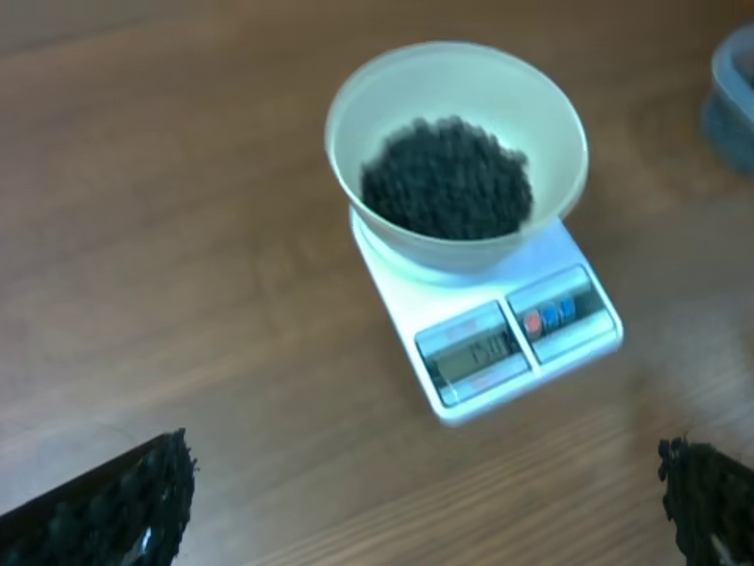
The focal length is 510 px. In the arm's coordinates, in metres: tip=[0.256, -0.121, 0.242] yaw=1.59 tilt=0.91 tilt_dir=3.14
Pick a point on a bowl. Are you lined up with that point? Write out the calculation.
Bowl: at (442, 79)
Going straight down, the gripper lands at: (423, 511)
Offset right in the image ≈ 0.005 m
Offset up in the image ≈ 0.293 m
Image right, in the arm's axes = (cos(yaw), sin(yaw)) = (cos(1.59), sin(1.59)) = (-0.019, 1.000)
Image up, in the arm's axes = (-sin(yaw), cos(yaw)) = (-1.000, -0.019)
Move = offset right × image right + offset up × image up = 0.005 × (-0.019, 1.000) + 0.293 × (-1.000, -0.019) = (-0.293, -0.001) m
Target = tip + move = (0.256, -0.121) + (-0.293, -0.001) = (-0.037, -0.122) m
Length of the move = √((-0.293)² + (-0.001)²) = 0.293 m
Lined up (within 0.02 m)? 0.293 ≥ 0.02, so no
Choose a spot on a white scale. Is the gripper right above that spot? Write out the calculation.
White scale: at (500, 327)
Going straight down, the gripper lands at: (423, 511)
Offset right in the image ≈ 0.050 m
Offset up in the image ≈ 0.119 m
Image right, in the arm's axes = (cos(yaw), sin(yaw)) = (cos(1.59), sin(1.59)) = (-0.019, 1.000)
Image up, in the arm's axes = (-sin(yaw), cos(yaw)) = (-1.000, -0.019)
Move = offset right × image right + offset up × image up = 0.050 × (-0.019, 1.000) + 0.119 × (-1.000, -0.019) = (-0.120, 0.048) m
Target = tip + move = (0.256, -0.121) + (-0.120, 0.048) = (0.136, -0.073) m
Length of the move = √((-0.120)² + 0.048²) = 0.129 m
Lined up (within 0.02 m)? 0.129 ≥ 0.02, so no
